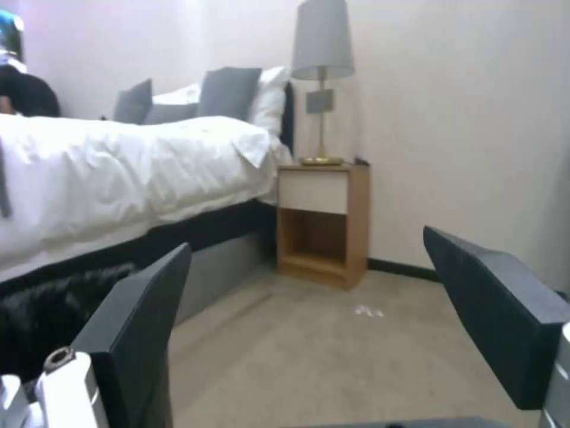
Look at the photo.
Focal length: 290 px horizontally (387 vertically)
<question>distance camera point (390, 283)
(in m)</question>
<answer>That's 1.445 metres.</answer>
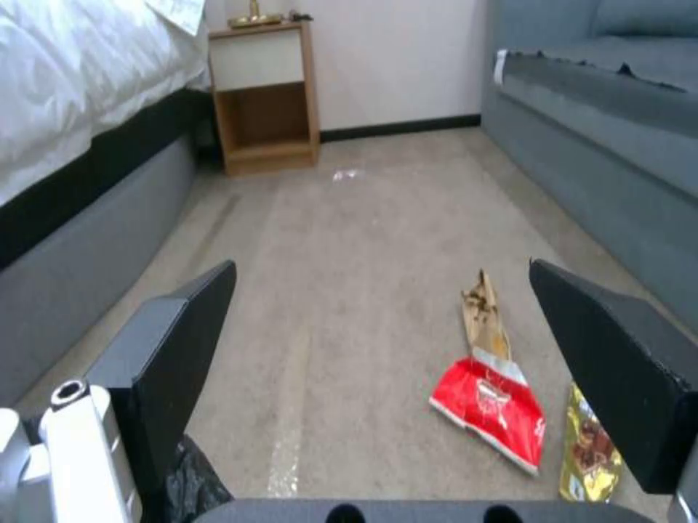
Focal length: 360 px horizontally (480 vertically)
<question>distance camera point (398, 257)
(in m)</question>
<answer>That's 0.955 metres.</answer>
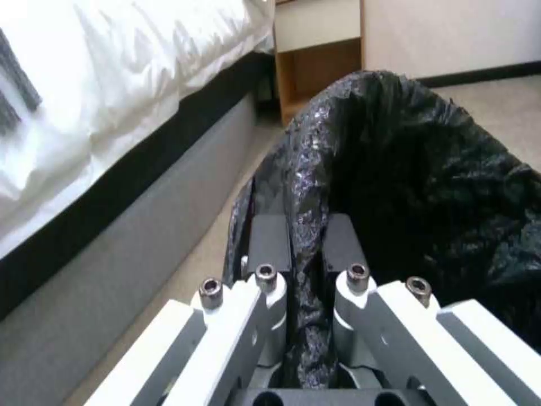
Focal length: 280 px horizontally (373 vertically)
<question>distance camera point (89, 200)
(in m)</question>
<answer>That's 0.495 metres.</answer>
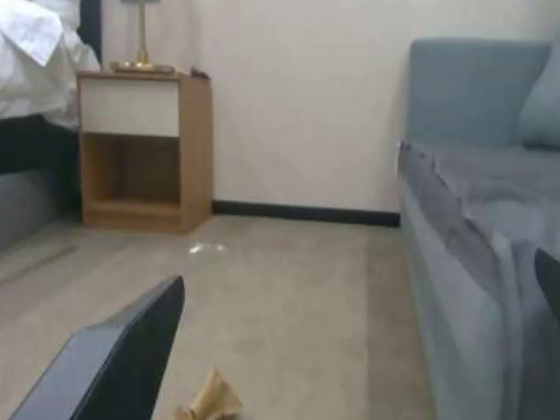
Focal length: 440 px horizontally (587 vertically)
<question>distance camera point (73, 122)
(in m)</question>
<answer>That's 1.685 metres.</answer>
